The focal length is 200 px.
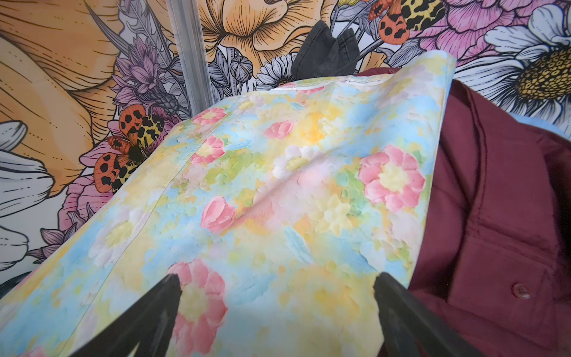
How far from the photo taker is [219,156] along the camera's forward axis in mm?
209

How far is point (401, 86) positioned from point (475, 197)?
10.9 cm

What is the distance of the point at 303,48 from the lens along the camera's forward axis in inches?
14.31

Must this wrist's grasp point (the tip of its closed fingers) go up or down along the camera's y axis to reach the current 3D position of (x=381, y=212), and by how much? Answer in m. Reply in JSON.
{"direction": "up", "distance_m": 0.026}

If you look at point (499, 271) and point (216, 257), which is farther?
point (499, 271)

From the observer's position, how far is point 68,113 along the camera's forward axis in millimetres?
233

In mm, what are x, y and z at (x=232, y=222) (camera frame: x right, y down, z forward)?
(-35, 35, 150)

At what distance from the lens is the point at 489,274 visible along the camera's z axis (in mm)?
164

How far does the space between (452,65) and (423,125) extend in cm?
7.6

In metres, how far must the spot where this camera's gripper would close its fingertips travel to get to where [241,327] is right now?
0.038

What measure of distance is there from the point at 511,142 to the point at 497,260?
94mm

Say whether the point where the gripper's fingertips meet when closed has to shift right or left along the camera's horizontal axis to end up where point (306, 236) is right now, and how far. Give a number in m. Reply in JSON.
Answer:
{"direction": "right", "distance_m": 0.019}

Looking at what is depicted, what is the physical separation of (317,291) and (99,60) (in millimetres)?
350

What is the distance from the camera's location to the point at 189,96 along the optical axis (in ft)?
1.443

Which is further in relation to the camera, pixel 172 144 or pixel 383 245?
pixel 172 144

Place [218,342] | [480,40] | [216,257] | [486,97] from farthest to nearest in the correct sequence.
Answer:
1. [486,97]
2. [480,40]
3. [216,257]
4. [218,342]

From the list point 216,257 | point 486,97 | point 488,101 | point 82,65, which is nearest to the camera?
point 216,257

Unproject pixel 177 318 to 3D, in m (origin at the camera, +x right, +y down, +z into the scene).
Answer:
(-0.059, 0.080, 0.117)

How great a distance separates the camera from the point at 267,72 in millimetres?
421

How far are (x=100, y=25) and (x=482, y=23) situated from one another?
54.2 cm

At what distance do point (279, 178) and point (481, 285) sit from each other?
0.608ft

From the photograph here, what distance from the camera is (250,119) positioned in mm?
249

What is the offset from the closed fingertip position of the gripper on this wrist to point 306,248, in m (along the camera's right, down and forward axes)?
(0.019, -0.005, 0.035)

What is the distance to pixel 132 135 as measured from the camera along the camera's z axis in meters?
0.321

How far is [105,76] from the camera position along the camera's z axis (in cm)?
26.6

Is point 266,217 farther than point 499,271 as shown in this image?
No

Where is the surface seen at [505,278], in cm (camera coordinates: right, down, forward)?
(18.3, 8.0, 16.2)
